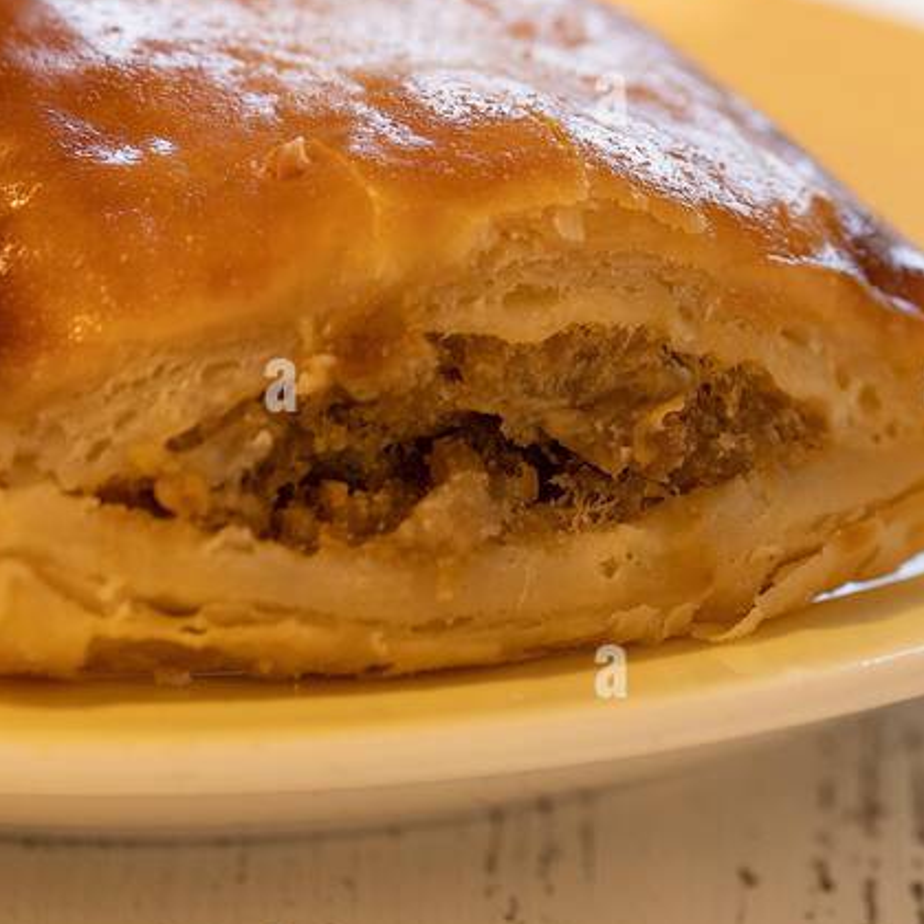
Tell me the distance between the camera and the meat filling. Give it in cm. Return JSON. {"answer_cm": 38.2}
